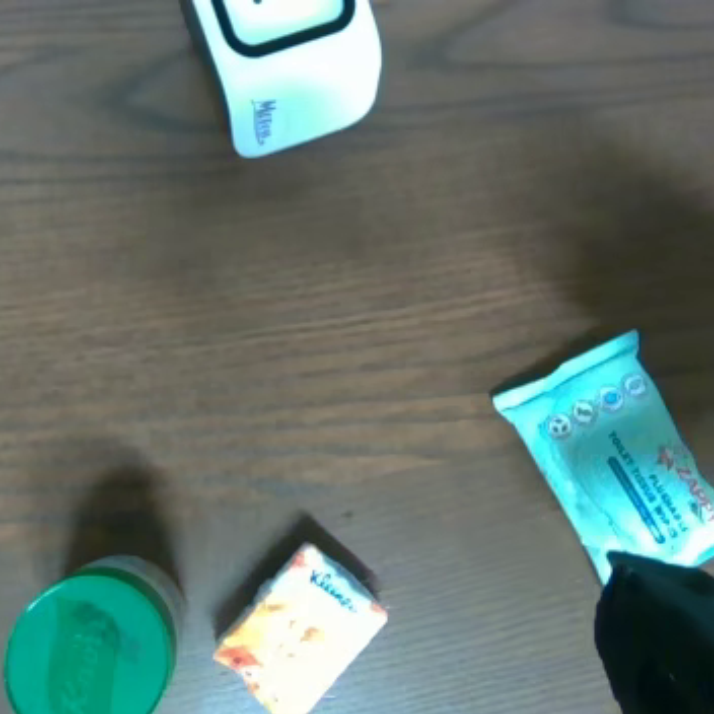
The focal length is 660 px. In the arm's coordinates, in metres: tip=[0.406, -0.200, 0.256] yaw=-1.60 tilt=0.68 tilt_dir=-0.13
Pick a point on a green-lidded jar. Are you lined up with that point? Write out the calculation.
Green-lidded jar: at (98, 629)
Spot straight below the gripper: (234, 536)
Error right in the image ≈ -0.054 m
Error up in the image ≈ -0.034 m
Image right, in the arm's axes = (cos(yaw), sin(yaw)) = (cos(-1.60), sin(-1.60)) = (-0.029, -1.000)
Image up, in the arm's axes = (-sin(yaw), cos(yaw)) = (1.000, -0.029)
Move = error right · image right + error up · image up = -0.054 · (-0.029, -1.000) + (-0.034) · (1.000, -0.029) = (-0.032, 0.055) m
Target = tip + move = (0.406, -0.200) + (-0.032, 0.055) = (0.374, -0.145) m
Distance to move = √((-0.032)² + 0.055²) = 0.064 m
Lined up (within 0.02 m)? 0.064 ≥ 0.02, so no
